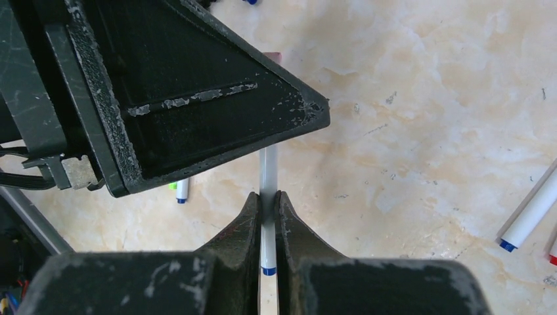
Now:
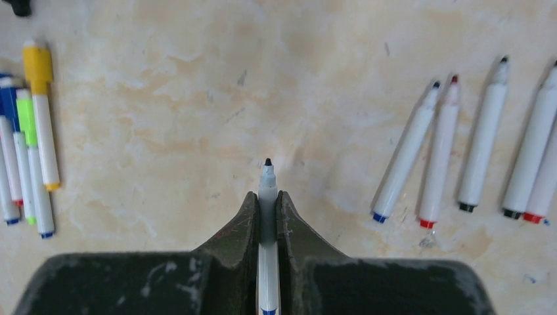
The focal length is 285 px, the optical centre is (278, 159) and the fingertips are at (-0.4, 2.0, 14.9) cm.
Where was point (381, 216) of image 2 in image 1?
[510, 245]
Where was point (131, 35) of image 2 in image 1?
[292, 45]
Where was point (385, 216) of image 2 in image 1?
[515, 246]
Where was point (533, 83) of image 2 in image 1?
out of view
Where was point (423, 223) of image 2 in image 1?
[553, 261]
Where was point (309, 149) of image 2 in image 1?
[445, 171]
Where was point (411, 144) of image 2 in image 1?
[555, 183]
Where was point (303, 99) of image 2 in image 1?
[448, 126]
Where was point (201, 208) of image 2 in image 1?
[328, 204]
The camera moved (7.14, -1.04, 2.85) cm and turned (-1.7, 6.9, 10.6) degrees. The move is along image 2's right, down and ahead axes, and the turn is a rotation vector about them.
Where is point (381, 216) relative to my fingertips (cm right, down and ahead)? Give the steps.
Same point in image 1: (510, 245)
Lens distortion: small
Corrected for the turn = (510, 245) rotated by (1.7, -6.9, -10.6) degrees = (466, 192)
Disparity in x = 466 - 381 = 85 px
Pixels from centre = 466 - 278 = 188 px
Depth = (focal length * move right - pixels from centre * move ahead) / disparity = (285 * 7.14 - 188 * 2.85) / 85 = (2034.9 - 535.8) / 85 = 1499.1 / 85 = 17.6 cm
Right of the camera = (x - centre x) * depth / focal length = (381 - 278) * 17.6 / 285 = 6.4 cm
Down from the camera = (y - centre y) * depth / focal length = (216 - 159) * 17.6 / 285 = 3.5 cm
From the fingertips = (right, down, depth) - fingertips = (6.4, 3.5, 17.6) - (-0.4, 2.0, 14.9) = (6.8, 1.5, 2.7) cm
Is that point where the fingertips would close? no
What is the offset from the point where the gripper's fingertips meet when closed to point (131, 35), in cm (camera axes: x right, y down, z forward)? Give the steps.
Same point in image 1: (292, 45)
Lens distortion: small
Corrected for the turn = (292, 45) rotated by (1.7, -6.9, -10.6) degrees = (235, 37)
Disparity in x = 235 - 131 = 104 px
Pixels from centre = 235 - 278 = -43 px
Depth = (focal length * move right - pixels from centre * move ahead) / disparity = (285 * 7.14 - (-43) * 2.85) / 104 = (2034.9 - (-122.55)) / 104 = 2157.45 / 104 = 20.7 cm
Right of the camera ~ -10.9 cm
Down from the camera ~ -9.1 cm
From the fingertips = (right, down, depth) - fingertips = (-10.9, -9.1, 20.7) - (-0.4, 2.0, 14.9) = (-10.5, -11.1, 5.8) cm
Is that point where the fingertips would close? no
